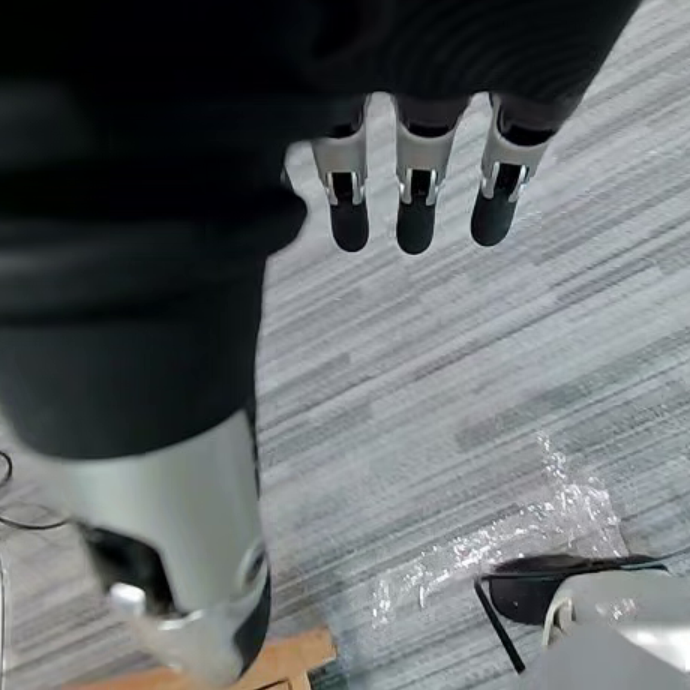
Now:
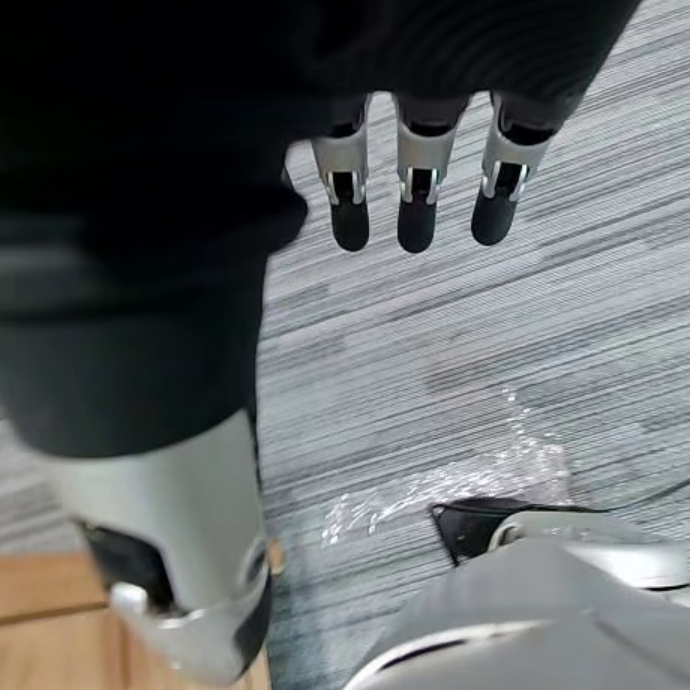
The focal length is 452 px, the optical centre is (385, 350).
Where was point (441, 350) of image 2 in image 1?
[468, 404]
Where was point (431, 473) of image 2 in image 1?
[475, 535]
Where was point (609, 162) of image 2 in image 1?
[610, 195]
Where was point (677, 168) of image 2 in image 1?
[680, 191]
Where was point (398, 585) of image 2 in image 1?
[457, 663]
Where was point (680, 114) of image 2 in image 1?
[674, 138]
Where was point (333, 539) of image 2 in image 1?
[384, 618]
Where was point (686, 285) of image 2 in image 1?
out of view
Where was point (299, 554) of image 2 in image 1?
[350, 638]
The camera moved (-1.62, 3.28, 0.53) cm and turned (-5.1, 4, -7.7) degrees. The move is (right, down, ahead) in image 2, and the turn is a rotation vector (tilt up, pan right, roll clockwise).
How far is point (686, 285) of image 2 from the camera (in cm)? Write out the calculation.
Match in image 1: out of view, so can't triangulate
Estimated depth ≈ 65.8 cm
